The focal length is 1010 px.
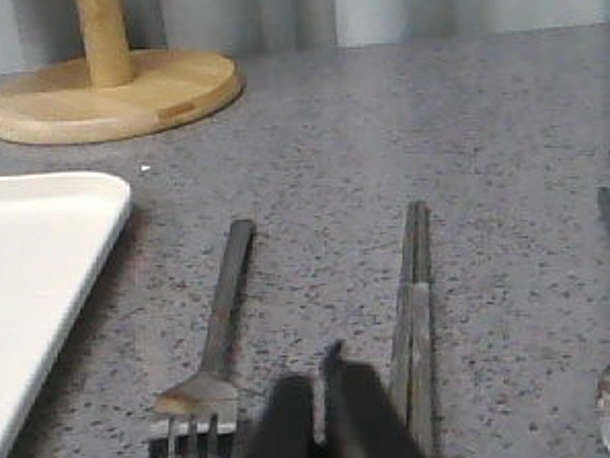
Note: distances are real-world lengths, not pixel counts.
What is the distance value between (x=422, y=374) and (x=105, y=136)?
0.28 metres

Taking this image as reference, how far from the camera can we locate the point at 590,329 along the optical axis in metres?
0.32

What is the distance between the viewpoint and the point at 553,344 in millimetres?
315

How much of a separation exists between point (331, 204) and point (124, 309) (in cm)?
10.8

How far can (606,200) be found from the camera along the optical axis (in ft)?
1.32

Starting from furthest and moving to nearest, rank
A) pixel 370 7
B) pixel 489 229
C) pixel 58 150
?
pixel 370 7 → pixel 58 150 → pixel 489 229

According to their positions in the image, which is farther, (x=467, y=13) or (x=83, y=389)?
(x=467, y=13)

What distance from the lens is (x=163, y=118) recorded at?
53.3cm

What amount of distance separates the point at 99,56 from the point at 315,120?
13.6 cm

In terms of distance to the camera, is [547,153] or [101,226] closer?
[101,226]

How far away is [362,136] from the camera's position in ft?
1.64

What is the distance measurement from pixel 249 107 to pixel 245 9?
5.03 inches

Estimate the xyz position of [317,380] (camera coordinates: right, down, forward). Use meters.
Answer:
(0.004, 0.045, 0.305)

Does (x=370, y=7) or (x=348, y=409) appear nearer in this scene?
(x=348, y=409)

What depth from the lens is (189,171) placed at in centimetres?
47.8

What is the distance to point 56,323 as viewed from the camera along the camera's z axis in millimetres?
326

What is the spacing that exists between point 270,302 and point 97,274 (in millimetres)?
64

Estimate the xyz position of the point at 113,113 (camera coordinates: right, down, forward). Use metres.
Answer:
(-0.101, -0.061, 0.531)

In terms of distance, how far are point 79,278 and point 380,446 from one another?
0.896 ft

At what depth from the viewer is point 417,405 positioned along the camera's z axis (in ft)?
0.95

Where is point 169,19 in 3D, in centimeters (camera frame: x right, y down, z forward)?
(-9.0, -13.8, 66.1)

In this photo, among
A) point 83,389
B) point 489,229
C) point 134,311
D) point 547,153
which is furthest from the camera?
point 547,153

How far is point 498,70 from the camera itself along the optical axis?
579 millimetres
